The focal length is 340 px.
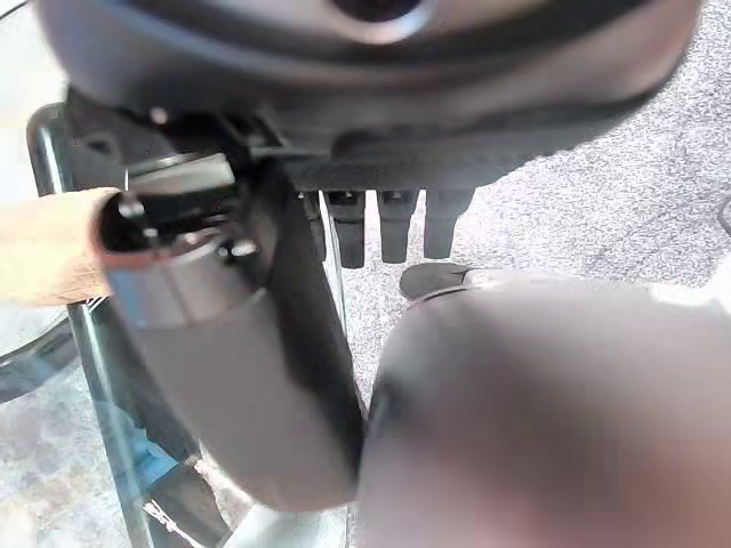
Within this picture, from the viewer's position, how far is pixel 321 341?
7.2cm

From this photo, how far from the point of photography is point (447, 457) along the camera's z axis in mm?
75

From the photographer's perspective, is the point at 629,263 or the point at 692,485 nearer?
the point at 692,485

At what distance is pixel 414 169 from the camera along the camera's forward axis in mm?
67

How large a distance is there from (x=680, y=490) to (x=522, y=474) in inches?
1.30

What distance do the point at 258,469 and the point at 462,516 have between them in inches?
1.86

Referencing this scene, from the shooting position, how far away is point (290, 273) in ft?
0.206

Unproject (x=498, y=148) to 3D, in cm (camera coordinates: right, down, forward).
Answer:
(2.4, -2.4, 6.1)

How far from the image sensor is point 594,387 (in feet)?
0.291

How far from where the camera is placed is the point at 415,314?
0.389 ft

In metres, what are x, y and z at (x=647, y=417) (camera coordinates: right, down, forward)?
(0.069, 0.032, 0.083)

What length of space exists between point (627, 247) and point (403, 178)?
0.649 metres

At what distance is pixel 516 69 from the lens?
0.150 feet

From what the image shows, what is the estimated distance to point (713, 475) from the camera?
0.230 feet

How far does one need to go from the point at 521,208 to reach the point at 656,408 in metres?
0.574

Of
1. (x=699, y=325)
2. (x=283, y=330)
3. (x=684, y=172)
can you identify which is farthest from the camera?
(x=684, y=172)

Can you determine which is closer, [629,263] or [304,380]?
[304,380]
